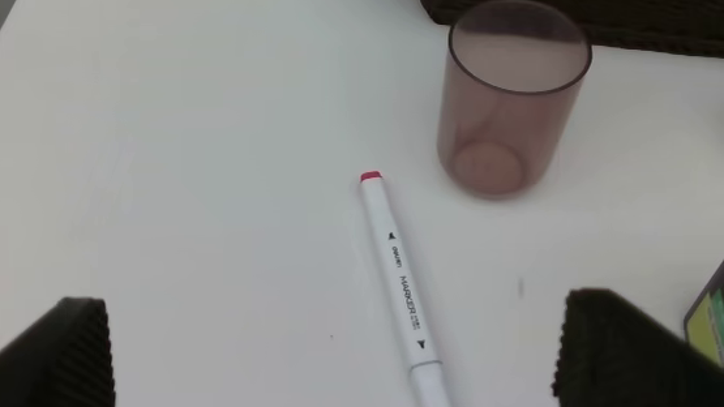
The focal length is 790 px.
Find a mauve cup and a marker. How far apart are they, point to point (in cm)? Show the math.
Mauve cup: at (513, 99), depth ≈ 34.3 cm
Marker: at (407, 298), depth ≈ 35.9 cm
Offset across the image ≈ 9.9 cm
Depth offset = 35.9 - 34.3 = 1.6 cm
Distance = sqrt(offset across the image^2 + depth offset^2) = sqrt(9.9^2 + 1.6^2) = 10.0 cm
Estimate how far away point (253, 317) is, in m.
0.367
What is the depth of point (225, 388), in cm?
34.5
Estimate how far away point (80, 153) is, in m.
0.433
